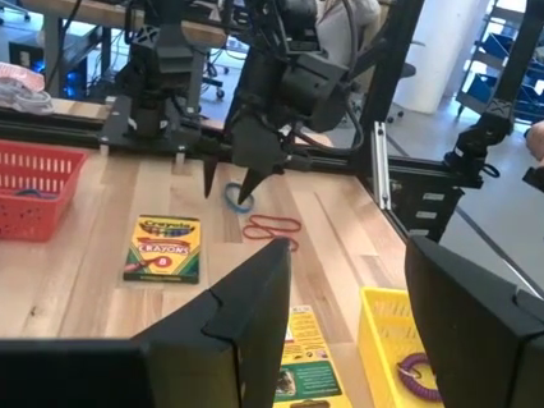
**Which edge of the image, right or left, is the gripper closer to than the purple coil is?**
left

**Imagine wiping the image blank with a sideways stroke beginning at the right border. Does the purple coil vanish ahead of the centre point?**
yes

